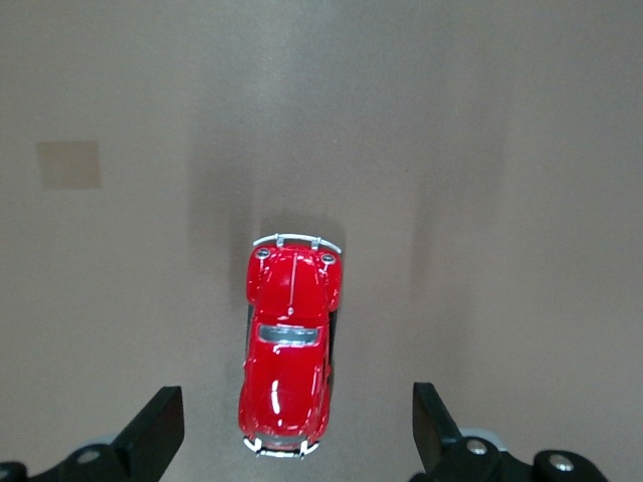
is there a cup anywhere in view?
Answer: No, there's no cup in view.
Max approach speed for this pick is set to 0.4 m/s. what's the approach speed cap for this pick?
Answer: 0.4 m/s
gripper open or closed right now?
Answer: The gripper is open.
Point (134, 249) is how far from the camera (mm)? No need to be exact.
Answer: approx. 195 mm
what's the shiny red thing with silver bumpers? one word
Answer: Car
